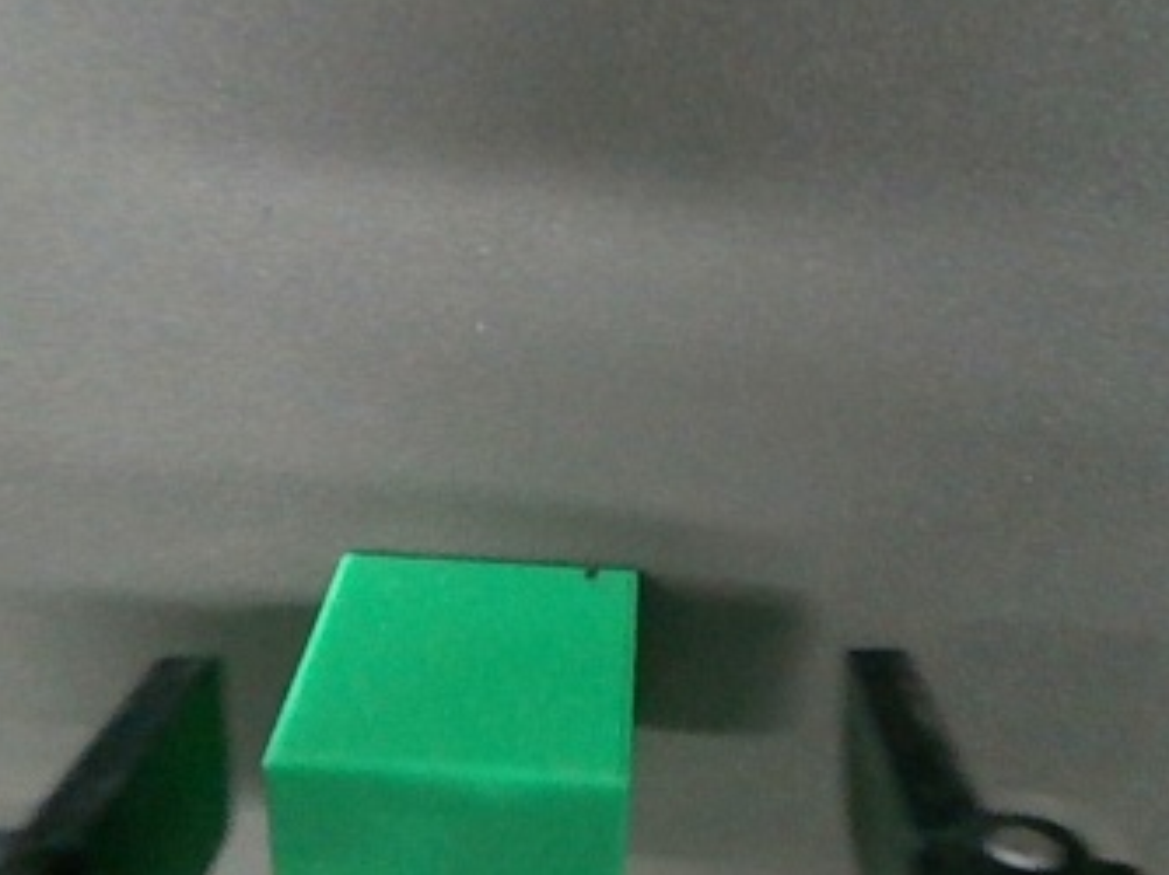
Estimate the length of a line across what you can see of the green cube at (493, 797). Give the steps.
Real size ≈ 3.4 cm
Opposite edges: (266, 785), (629, 805)
Size in pixels = sqrt((629 - 266)^2 + (805 - 785)^2) = 364 px
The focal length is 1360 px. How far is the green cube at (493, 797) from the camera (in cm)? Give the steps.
Distance from the camera = focal length * real size / size in pixels = 1360 * 3.4 / 364 = 12.7 cm
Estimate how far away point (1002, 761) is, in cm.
16.1
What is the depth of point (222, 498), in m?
0.152
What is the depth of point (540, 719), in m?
0.132
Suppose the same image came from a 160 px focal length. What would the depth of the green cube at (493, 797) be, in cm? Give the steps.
Distance from the camera = focal length * real size / size in pixels = 160 * 3.4 / 364 = 1.5 cm
